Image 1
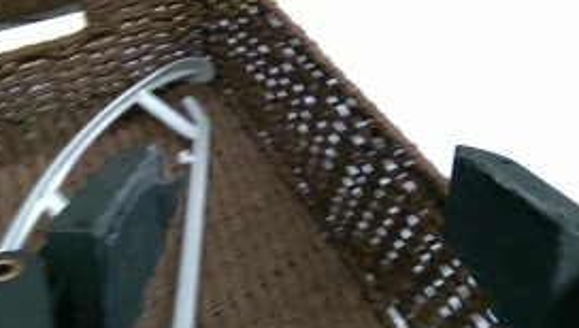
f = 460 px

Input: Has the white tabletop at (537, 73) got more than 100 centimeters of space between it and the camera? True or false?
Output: false
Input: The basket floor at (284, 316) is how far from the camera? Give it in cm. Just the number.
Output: 27.4
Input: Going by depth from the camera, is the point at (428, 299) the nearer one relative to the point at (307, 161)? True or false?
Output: true
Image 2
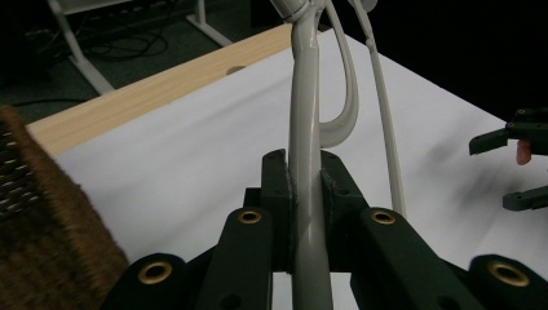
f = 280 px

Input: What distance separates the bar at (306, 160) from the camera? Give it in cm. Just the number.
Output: 9.2
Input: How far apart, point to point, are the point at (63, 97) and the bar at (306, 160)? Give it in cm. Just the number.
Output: 173.5
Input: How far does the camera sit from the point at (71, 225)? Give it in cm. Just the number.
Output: 16.4
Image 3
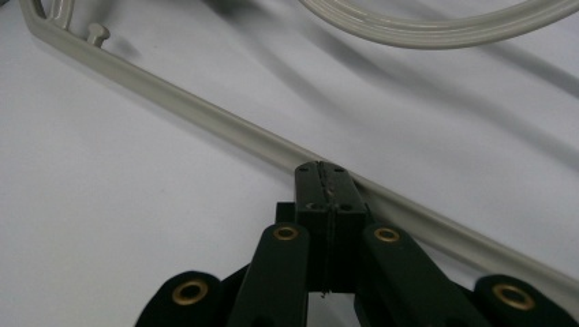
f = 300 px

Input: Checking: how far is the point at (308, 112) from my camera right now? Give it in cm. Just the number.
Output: 13.5
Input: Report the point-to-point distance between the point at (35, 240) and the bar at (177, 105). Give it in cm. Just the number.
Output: 8.1
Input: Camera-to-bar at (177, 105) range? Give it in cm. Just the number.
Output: 14.2
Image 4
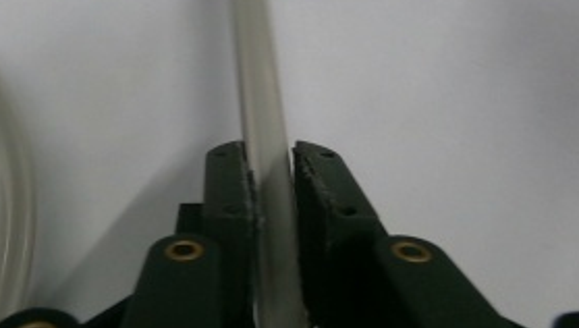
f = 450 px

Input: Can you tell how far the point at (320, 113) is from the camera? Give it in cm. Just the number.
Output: 14.5
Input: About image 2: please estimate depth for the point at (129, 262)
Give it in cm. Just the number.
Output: 27.8
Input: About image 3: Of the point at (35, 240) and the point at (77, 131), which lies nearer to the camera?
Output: point at (35, 240)
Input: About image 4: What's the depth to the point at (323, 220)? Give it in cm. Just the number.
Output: 8.0
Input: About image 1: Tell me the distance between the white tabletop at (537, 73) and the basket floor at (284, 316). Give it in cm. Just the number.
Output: 37.5
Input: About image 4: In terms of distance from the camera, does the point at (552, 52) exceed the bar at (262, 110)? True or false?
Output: true
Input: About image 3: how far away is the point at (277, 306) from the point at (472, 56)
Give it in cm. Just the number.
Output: 15.2
